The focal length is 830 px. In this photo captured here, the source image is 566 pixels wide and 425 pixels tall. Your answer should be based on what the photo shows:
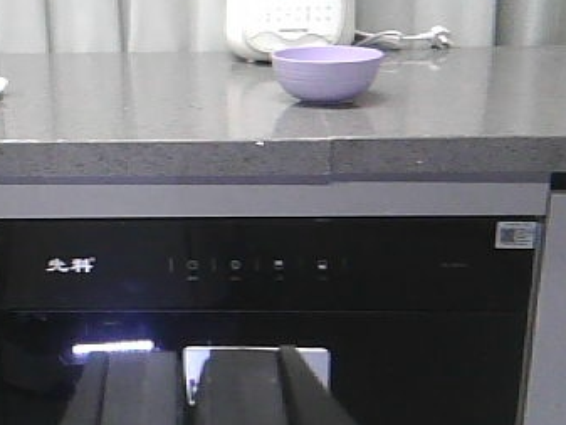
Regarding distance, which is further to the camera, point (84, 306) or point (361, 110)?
point (361, 110)

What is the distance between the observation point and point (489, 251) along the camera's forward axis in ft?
3.025

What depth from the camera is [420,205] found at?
2.947 ft

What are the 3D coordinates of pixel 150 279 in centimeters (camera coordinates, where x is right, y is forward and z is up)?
(-14.6, 91.2, -7.5)

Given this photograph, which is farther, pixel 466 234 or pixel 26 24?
pixel 26 24

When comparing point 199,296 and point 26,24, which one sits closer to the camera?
point 199,296

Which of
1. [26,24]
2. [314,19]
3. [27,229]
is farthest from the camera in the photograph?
[26,24]

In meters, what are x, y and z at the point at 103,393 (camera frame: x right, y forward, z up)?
(-0.022, 0.100, -0.022)

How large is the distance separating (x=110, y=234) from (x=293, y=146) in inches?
8.69

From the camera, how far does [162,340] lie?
93.0cm

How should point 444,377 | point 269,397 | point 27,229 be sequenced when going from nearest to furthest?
point 269,397 < point 27,229 < point 444,377

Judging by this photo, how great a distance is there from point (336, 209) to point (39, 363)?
0.380m

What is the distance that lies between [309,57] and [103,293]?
397mm

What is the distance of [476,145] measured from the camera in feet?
2.840

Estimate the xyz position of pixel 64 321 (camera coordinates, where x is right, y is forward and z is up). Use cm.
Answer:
(-24.5, 92.1, -12.4)

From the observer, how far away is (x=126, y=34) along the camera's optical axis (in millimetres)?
1454

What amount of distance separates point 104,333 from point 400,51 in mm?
737

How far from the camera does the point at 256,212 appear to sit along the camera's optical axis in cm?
89.1

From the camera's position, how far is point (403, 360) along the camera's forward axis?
0.960m

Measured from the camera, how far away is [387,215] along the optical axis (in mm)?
904

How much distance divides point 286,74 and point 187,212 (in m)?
0.218

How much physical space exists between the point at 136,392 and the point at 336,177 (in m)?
0.784

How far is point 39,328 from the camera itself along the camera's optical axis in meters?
0.922
